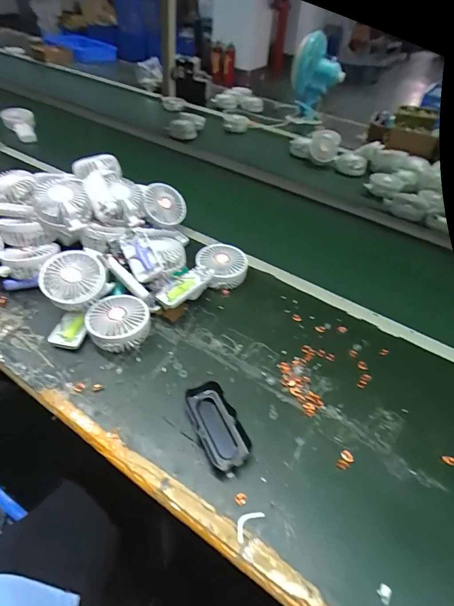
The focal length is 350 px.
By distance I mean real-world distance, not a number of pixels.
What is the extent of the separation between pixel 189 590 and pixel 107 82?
1.758 m

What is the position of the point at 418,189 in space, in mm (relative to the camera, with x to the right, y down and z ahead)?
(499, -297, 913)

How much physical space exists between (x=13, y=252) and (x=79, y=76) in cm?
133.1

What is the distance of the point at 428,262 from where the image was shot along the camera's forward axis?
2.427ft

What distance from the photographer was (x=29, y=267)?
56.5 centimetres

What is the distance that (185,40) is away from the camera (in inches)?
91.07

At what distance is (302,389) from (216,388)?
0.121 metres

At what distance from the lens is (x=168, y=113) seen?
1.350m

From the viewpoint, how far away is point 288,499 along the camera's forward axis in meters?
0.392

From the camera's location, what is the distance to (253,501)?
1.272 ft

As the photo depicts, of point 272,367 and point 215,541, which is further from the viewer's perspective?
point 272,367

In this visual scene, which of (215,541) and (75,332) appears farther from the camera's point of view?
(75,332)

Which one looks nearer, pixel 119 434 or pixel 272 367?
pixel 119 434

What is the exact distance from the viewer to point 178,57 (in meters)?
1.219

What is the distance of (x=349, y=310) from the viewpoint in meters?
0.591

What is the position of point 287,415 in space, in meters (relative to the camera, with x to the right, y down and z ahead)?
(0.079, 0.148, 0.458)

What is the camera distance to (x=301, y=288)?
0.621m

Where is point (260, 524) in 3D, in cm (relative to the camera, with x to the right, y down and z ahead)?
(3.6, 23.5, 37.2)

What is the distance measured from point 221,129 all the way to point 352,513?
3.691 ft

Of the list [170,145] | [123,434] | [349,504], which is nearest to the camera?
[349,504]

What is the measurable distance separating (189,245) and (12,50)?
160.4cm

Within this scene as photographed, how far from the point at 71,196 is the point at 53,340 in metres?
0.246

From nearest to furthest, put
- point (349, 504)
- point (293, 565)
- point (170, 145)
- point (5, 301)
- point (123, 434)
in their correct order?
point (293, 565) < point (349, 504) < point (123, 434) < point (5, 301) < point (170, 145)
